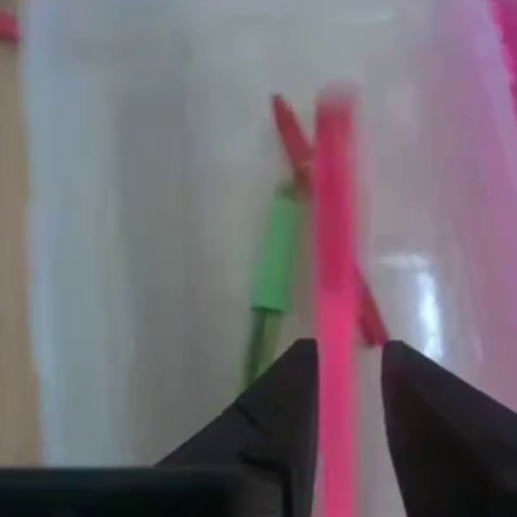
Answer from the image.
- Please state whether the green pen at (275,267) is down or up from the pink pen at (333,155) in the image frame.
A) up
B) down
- B) down
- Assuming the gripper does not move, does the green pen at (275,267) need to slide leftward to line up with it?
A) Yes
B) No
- B) No
